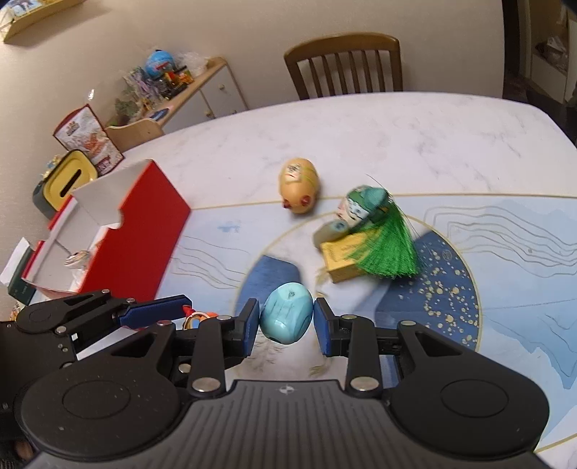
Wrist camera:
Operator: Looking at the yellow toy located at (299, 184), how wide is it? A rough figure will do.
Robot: 2 inches
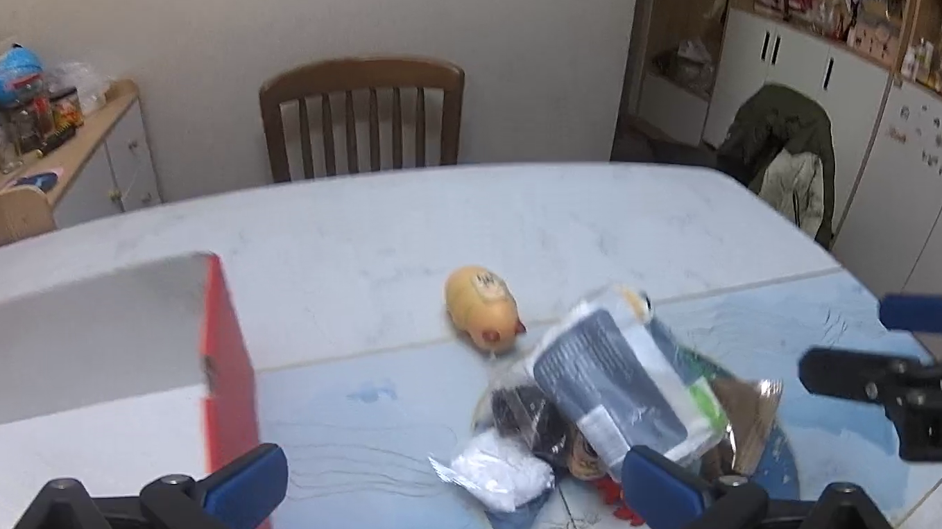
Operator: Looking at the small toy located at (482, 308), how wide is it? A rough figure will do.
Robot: 2 inches
